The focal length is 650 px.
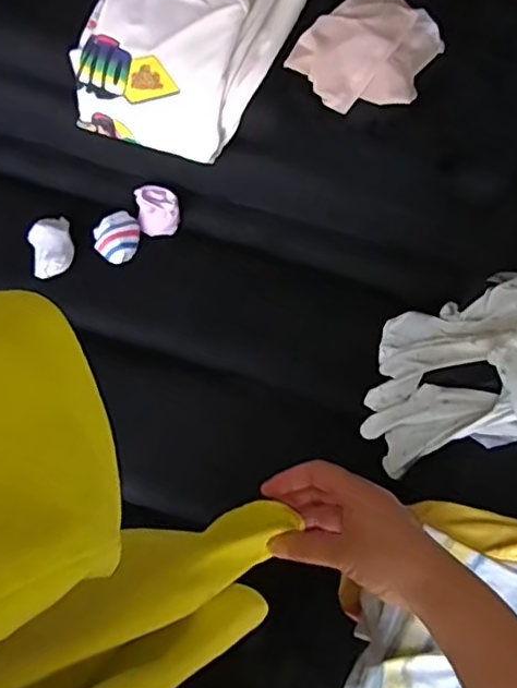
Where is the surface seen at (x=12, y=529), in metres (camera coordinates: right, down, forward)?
(-0.071, 0.053, 0.189)

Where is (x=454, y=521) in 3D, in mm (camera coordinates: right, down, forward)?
(212, 191, 702)

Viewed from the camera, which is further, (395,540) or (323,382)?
(323,382)

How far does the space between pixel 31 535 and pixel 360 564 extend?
30.6 cm

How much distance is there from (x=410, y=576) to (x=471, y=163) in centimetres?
55.5

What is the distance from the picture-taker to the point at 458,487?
844 millimetres

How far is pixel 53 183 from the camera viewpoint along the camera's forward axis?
1171 mm

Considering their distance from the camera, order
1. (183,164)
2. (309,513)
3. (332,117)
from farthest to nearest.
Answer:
1. (183,164)
2. (332,117)
3. (309,513)

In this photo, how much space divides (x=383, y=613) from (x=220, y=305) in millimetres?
573

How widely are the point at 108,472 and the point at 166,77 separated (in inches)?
29.52

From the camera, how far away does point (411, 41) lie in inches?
31.11

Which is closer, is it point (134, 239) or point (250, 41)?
point (250, 41)

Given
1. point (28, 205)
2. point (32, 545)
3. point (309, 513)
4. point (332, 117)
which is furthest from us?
point (28, 205)

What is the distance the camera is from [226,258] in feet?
3.624

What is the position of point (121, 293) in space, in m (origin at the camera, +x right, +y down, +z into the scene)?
(-0.233, -0.086, 1.103)

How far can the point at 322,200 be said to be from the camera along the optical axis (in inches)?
36.62

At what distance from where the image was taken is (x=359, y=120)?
2.613 feet

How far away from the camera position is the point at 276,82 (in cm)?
84.9

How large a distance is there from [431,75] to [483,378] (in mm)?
381

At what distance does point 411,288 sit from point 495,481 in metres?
0.331

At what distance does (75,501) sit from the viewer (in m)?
0.208

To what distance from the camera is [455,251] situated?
3.077 ft

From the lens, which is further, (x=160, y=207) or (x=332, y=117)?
(x=160, y=207)
